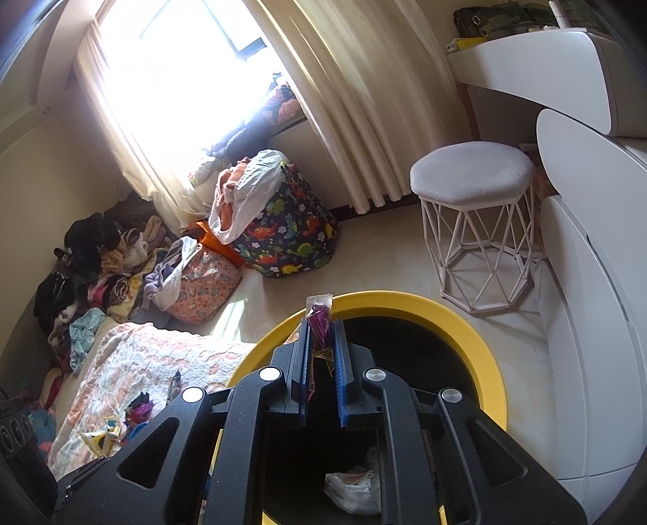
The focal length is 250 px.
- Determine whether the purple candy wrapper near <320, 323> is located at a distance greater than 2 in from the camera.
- Yes.
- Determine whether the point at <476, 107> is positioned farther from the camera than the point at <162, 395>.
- Yes.
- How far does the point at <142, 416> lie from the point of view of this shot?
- 10.6 in.
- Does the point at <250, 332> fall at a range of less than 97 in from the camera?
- Yes.
